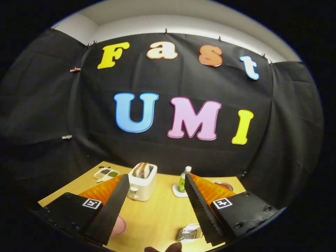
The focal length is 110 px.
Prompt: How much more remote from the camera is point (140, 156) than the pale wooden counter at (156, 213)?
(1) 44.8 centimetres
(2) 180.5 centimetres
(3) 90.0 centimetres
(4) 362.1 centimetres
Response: 1

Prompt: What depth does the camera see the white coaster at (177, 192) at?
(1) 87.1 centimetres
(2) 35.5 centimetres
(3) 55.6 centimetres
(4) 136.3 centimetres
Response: 3

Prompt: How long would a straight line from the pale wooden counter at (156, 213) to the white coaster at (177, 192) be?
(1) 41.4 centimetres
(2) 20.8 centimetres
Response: 2

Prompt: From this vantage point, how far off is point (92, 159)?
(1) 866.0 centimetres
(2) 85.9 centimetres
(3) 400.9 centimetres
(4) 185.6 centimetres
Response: 2

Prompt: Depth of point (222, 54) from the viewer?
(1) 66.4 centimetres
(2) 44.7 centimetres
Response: 1

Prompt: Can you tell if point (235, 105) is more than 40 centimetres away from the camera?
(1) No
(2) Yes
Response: 2

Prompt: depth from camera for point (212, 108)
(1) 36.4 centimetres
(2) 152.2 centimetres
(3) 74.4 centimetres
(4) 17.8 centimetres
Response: 3

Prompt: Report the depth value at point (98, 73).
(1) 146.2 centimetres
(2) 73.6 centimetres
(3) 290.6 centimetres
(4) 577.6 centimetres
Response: 2

